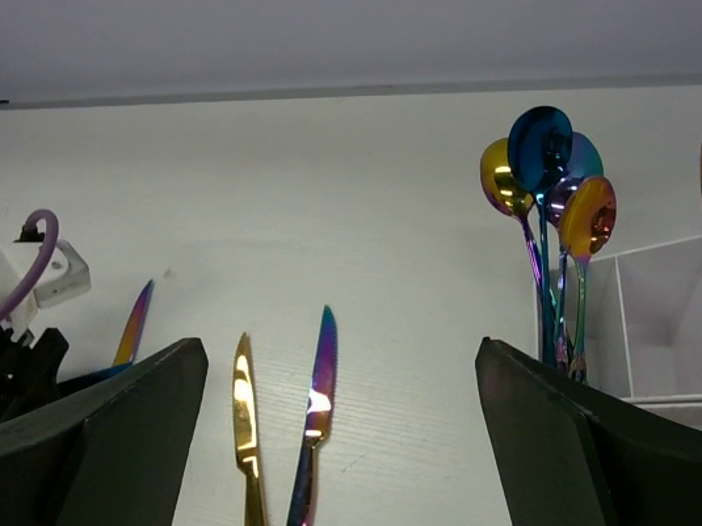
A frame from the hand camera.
How far does the TCP still need to travel forward to reach the level of the white caddy near (690, 319)? (in inches) Answer in JSON.
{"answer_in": 4.6}

How far does the TCP still need to travel forward to reach the level of the gold knife near (246, 463)? (in inches) Answer in JSON.
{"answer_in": 2.8}

How far does the TCP still need to travel forward to reach the level of the violet knife near (315, 437)? (in inches) Answer in JSON.
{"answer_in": 3.4}

Does aligning the hand with the violet knife near (315, 437) involve moving right? Answer in JSON.
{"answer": false}

The white caddy near (690, 319), left or right of the fingertips, and how much? (in inches) Answer in JSON. Positive means right.
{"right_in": 9.0}

Horizontally speaking, is the gold knife near (246, 463) right of the tool tip? Answer in JSON.
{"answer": false}

